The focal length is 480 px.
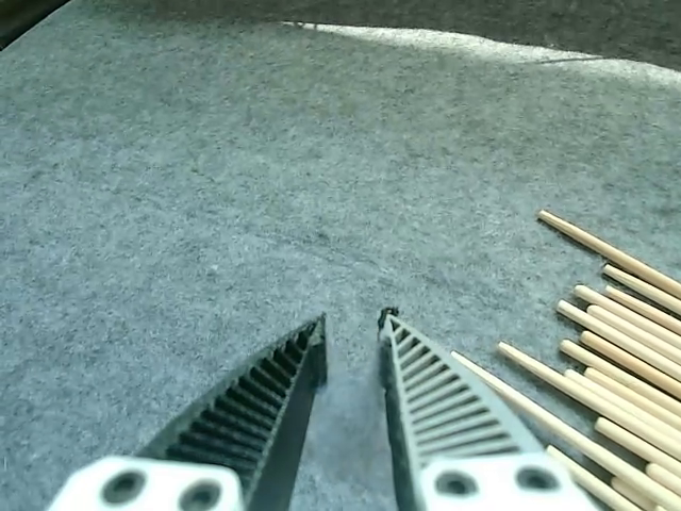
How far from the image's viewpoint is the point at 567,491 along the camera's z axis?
72 millimetres

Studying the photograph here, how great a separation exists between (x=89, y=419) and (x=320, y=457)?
10.6 centimetres

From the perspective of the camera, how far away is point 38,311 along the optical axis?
0.247 meters

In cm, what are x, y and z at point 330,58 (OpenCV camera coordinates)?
(-0.7, -14.5, 35.4)

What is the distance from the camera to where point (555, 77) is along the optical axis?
0.314 metres

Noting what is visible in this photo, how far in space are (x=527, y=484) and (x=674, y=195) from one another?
0.773 feet

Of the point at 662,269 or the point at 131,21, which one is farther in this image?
the point at 131,21

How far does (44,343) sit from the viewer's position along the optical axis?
23.5cm

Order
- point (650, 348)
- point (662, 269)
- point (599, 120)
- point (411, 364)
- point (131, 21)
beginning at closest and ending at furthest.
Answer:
1. point (411, 364)
2. point (650, 348)
3. point (662, 269)
4. point (599, 120)
5. point (131, 21)

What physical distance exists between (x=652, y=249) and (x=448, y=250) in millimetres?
96

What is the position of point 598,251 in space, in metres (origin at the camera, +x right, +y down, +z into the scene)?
(0.124, -0.002, 0.232)

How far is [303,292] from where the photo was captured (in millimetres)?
238

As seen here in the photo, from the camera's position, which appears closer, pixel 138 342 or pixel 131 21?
pixel 138 342

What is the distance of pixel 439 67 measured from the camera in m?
0.333

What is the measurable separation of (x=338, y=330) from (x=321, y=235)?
5.8cm

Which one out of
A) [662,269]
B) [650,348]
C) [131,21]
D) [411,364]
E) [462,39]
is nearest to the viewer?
[411,364]

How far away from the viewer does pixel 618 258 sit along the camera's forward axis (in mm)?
227

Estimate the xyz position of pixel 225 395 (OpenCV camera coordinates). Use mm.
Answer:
(-24, 29, 101)

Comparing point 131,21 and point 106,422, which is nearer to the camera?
point 106,422

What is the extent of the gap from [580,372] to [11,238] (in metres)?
0.306

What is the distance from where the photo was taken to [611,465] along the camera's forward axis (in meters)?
0.175

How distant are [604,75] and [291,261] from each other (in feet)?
0.778

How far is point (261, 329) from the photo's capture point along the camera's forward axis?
22.9cm
